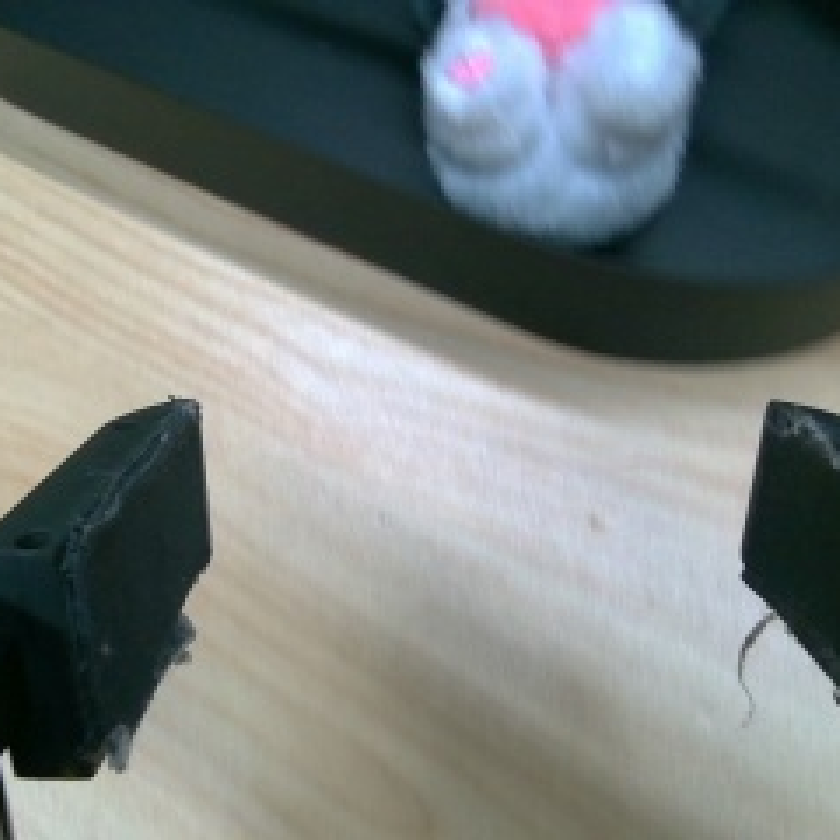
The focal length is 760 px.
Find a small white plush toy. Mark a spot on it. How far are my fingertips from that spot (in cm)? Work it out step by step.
Where the fingertips would meet: at (475, 463), depth ≈ 11.2 cm
Small white plush toy: at (558, 78), depth ≈ 13.8 cm
Forward = object depth − fingertip depth = 13.8 − 11.2 = 2.6 cm
Right of the fingertips ≈ 1.7 cm
Down from the fingertips ≈ -6.8 cm
Distance = √(forward² + right² + down²) = √(2.6² + 1.7² + (-6.8)²) = 7.5 cm
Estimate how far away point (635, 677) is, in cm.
13.3
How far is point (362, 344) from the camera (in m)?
0.166
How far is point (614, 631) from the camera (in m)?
0.137
